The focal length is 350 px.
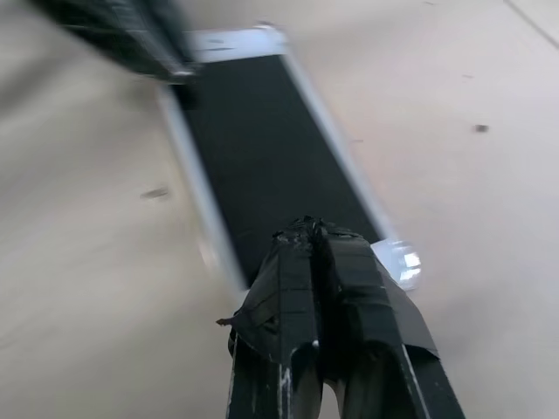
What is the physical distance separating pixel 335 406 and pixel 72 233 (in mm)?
85

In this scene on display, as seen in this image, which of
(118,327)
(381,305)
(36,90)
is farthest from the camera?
(36,90)

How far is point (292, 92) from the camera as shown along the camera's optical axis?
126 mm

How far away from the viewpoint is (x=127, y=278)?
95 mm

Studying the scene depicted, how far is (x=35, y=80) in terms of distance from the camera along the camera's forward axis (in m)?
0.115

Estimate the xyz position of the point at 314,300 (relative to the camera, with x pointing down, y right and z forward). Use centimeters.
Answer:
(1.6, 0.7, 6.1)

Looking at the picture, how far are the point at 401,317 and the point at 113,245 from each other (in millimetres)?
79

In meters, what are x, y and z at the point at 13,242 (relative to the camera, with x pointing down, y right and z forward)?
(0.010, -0.074, 0.096)

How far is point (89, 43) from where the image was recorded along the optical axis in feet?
0.312

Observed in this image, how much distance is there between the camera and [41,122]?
11.1 centimetres

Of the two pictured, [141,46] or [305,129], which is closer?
[141,46]

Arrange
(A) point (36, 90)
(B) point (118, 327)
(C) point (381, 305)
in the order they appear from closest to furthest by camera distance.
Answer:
(C) point (381, 305)
(B) point (118, 327)
(A) point (36, 90)

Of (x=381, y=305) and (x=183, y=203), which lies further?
(x=183, y=203)

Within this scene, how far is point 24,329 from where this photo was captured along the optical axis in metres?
0.087

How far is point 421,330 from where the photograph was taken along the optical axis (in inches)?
2.37

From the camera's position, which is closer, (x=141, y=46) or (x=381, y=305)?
(x=381, y=305)

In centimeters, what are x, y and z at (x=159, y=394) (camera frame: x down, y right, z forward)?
(4.4, -2.8, 8.1)

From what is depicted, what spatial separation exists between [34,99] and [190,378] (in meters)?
0.102

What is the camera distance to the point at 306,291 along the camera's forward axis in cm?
6.1

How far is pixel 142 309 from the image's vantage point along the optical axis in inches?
3.61

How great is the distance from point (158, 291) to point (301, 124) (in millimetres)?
72

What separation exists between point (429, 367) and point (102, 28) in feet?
0.354

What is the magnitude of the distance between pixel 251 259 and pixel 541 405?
0.082m
